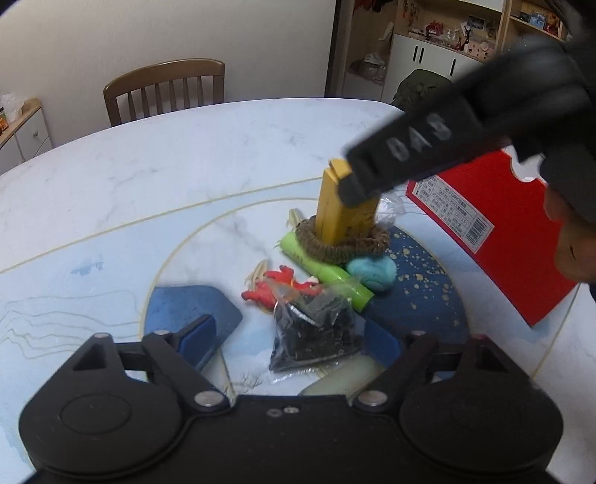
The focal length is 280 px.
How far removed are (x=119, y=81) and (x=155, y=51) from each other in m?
0.207

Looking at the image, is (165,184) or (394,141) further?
(165,184)

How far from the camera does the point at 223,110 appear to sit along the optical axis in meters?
0.433

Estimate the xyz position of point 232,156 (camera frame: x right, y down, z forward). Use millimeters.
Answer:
(-74, -120, 323)

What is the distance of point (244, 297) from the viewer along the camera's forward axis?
0.602ft

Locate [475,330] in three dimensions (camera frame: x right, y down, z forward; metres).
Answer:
(0.147, 0.062, 0.183)

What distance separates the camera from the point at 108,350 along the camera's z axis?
72mm

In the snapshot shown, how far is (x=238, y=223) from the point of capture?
24.3cm

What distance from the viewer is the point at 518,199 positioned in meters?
0.173

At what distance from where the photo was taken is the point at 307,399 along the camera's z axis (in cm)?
6.0

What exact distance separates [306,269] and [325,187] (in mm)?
61

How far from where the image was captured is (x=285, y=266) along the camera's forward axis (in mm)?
201

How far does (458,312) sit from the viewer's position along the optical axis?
194 millimetres

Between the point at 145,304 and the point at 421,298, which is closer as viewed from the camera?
the point at 145,304

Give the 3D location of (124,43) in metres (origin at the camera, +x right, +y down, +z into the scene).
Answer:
(-0.621, -0.778, 0.658)

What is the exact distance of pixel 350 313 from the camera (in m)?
0.163

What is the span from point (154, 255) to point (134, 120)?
0.922 meters

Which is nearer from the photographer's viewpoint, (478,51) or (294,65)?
(294,65)

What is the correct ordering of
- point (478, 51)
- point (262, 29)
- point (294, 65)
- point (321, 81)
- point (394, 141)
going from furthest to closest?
point (478, 51)
point (321, 81)
point (294, 65)
point (262, 29)
point (394, 141)

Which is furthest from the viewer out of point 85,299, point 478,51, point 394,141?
point 478,51

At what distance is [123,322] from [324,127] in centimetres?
38.6

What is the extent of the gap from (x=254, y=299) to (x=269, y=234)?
0.072 meters

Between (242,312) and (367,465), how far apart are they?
15.2 cm
